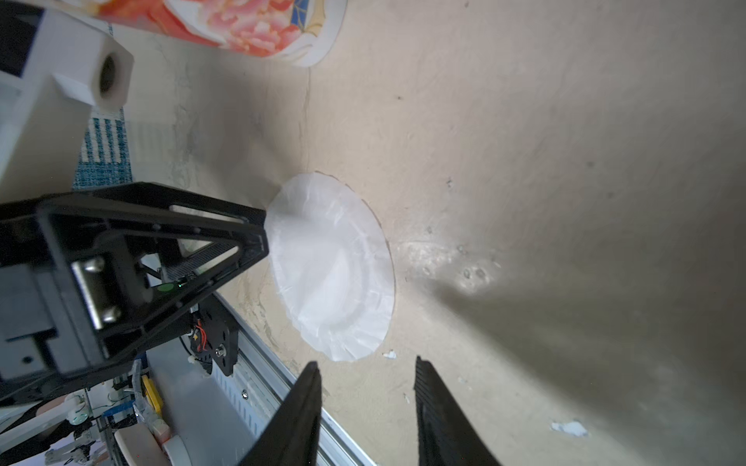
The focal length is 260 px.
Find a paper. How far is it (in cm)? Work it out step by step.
Position in the image: (335, 266)
Opposite edges: (305, 173), (359, 358)
Span in pixels = sqrt((359 - 305)^2 + (358 - 173)^2) = 193 px
True span ≈ 11.4 cm
Distance = focal length * true span / span in pixels = 260 * 11.4 / 193 = 15.4 cm
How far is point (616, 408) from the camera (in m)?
0.089
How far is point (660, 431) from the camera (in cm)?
8.3
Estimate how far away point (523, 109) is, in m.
0.090
